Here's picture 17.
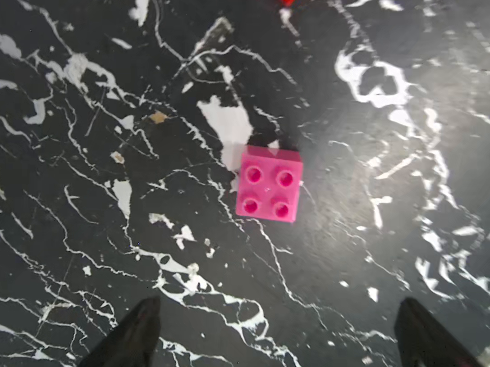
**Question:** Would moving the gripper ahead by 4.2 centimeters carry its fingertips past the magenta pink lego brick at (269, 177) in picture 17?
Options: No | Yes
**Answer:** No

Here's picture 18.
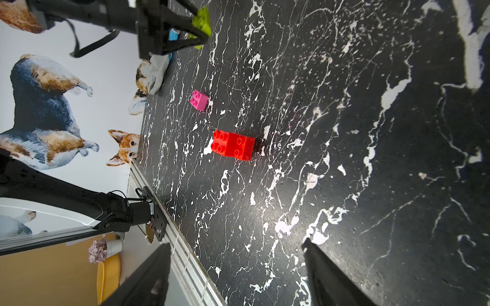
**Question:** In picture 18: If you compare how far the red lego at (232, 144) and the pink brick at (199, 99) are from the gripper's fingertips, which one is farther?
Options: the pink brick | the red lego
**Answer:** the pink brick

